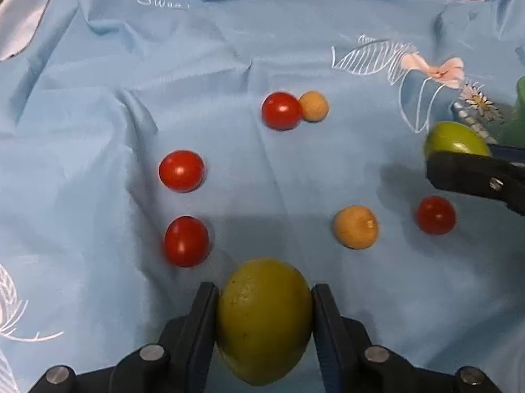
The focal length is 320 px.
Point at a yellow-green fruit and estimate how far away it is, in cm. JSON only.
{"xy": [263, 331], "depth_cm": 9.6}
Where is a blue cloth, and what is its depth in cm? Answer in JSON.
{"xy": [24, 261], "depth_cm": 16.7}
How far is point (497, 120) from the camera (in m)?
0.294
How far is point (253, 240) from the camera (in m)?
0.196
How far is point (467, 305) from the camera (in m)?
0.171
